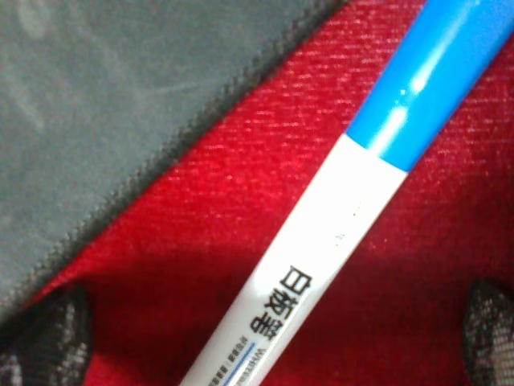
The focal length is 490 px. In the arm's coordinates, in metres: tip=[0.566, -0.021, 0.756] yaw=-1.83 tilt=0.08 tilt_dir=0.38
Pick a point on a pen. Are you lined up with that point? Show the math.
Pen: pixel (455, 36)
Spot straight below the gripper: (268, 315)
Gap right in the image ≈ 0.031 m
Gap up in the image ≈ 0.065 m
Image right, in the arm's axes = (cos(yaw), sin(yaw)) = (cos(-1.83), sin(-1.83)) = (-0.256, -0.967)
Image up, in the arm's axes = (-sin(yaw), cos(yaw)) = (0.967, -0.256)
Move = gap right × image right + gap up × image up = 0.031 × (-0.256, -0.967) + 0.065 × (0.967, -0.256) = (0.055, -0.047) m
Target = tip + move = (0.566, -0.021) + (0.055, -0.047) = (0.621, -0.068) m
Distance to move = √(0.055² + (-0.047)²) = 0.072 m
Lined up (within 0.02 m)? 0.072 ≥ 0.02, so no
